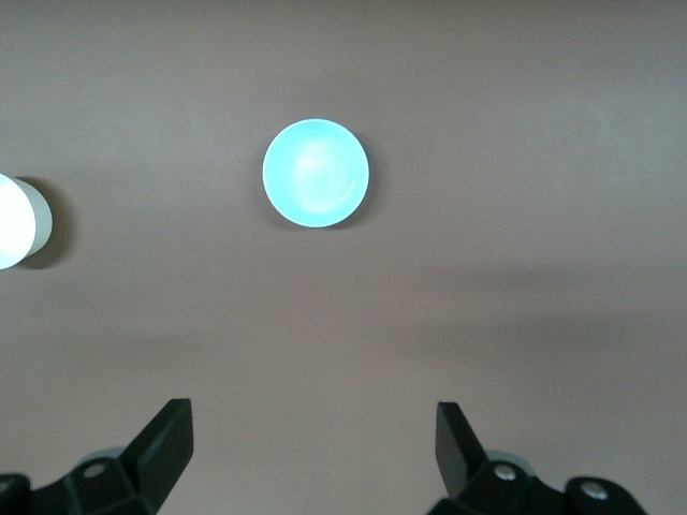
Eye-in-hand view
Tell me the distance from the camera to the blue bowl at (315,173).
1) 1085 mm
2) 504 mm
2
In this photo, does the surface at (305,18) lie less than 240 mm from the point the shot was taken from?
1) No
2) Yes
1
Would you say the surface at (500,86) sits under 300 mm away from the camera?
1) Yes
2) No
2
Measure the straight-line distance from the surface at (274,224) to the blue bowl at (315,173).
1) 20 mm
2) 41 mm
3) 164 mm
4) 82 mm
4
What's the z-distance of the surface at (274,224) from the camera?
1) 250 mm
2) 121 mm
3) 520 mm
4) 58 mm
3
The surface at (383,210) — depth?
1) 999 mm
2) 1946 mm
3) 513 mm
3
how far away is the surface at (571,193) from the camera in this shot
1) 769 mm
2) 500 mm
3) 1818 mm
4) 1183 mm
2
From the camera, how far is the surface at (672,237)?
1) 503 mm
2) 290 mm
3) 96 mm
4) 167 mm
1
